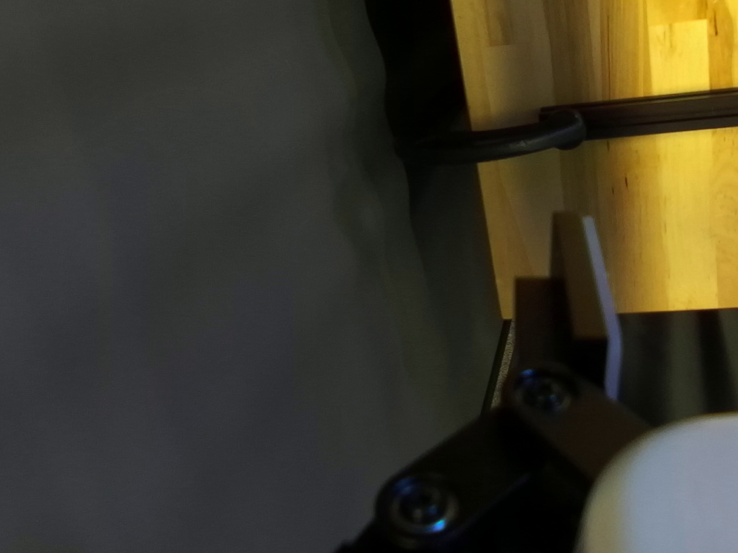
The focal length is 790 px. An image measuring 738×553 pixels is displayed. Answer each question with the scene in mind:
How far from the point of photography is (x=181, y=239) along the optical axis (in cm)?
39.4

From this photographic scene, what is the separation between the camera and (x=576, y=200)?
52.1 centimetres

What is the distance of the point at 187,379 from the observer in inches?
15.46

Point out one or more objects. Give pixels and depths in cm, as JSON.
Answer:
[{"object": "dark curtain", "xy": [76, 200], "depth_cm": 33.7}, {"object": "wooden table", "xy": [735, 200], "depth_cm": 48.7}]

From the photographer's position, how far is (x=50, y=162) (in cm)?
32.6

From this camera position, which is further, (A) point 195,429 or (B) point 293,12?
(B) point 293,12

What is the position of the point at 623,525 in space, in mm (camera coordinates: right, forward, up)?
(23, 68, -22)

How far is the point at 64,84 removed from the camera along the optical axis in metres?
0.334

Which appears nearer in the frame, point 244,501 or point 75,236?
point 75,236

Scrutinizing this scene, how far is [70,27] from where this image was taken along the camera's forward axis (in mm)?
338

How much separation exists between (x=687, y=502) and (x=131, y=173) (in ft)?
1.090

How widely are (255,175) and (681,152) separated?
0.267m

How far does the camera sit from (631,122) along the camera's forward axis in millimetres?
476

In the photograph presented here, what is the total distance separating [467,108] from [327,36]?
111 mm

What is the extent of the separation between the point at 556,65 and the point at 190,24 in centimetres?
21.8

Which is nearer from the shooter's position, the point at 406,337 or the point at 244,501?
the point at 244,501

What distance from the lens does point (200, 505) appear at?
1.294ft

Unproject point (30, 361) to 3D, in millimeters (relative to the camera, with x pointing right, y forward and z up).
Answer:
(-122, 313, -31)
